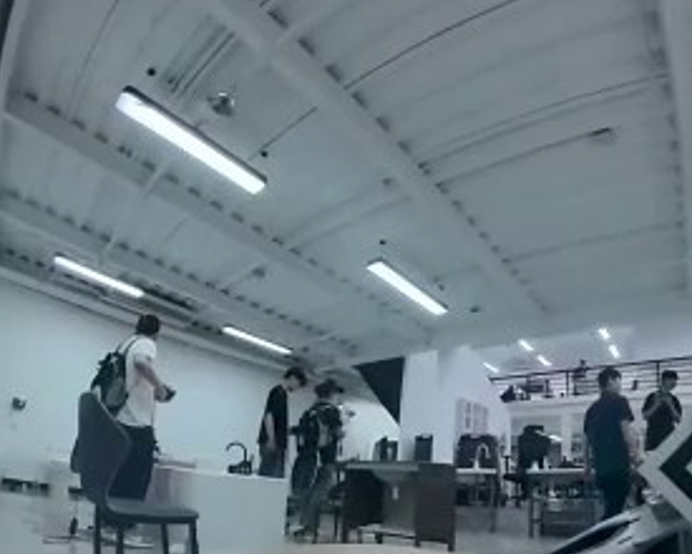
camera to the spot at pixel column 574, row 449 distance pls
12.2 ft

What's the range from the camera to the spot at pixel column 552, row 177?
8.9 ft

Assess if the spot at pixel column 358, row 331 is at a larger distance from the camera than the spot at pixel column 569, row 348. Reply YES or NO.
YES

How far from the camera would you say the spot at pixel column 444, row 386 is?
14.8 ft

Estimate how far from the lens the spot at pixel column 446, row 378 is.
15.0 ft

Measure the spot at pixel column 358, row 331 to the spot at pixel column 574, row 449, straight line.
11.4 ft

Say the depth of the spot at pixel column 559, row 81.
6.8 ft

